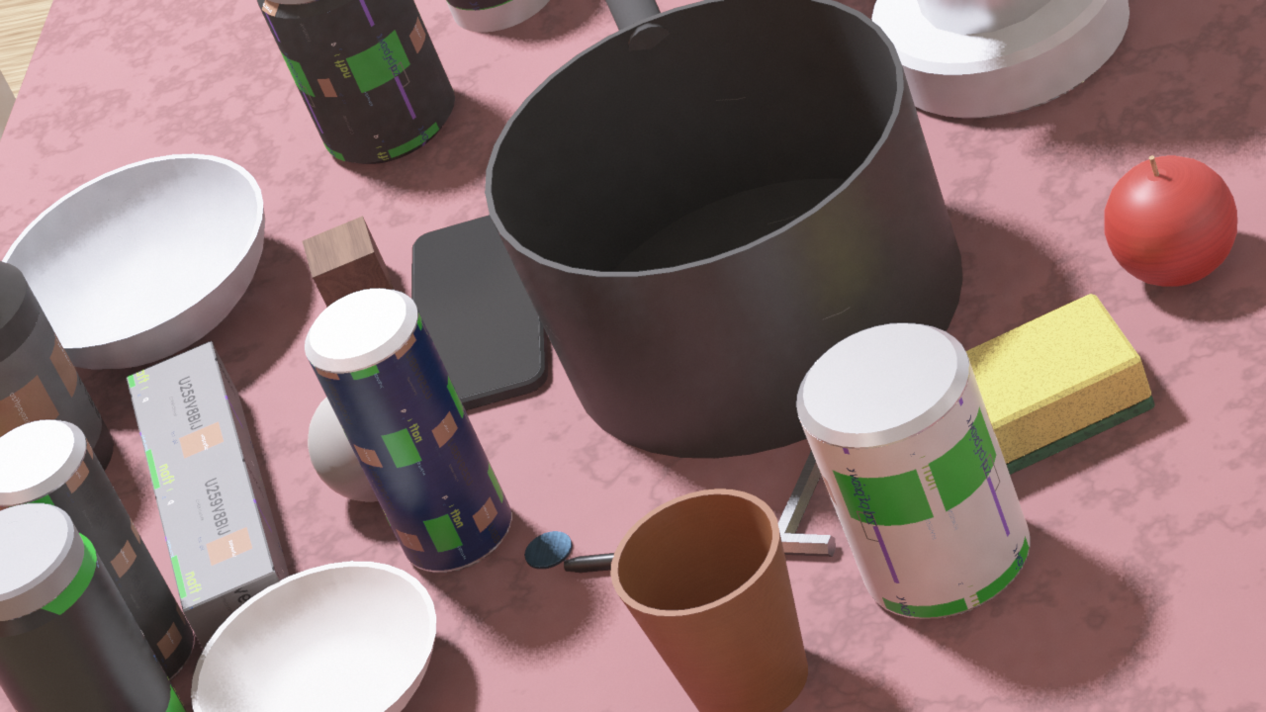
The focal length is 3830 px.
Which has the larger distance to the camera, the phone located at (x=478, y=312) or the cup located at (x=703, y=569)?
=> the phone
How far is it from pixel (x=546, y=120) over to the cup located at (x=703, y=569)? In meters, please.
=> 0.28 m
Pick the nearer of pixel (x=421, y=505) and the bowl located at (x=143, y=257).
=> pixel (x=421, y=505)
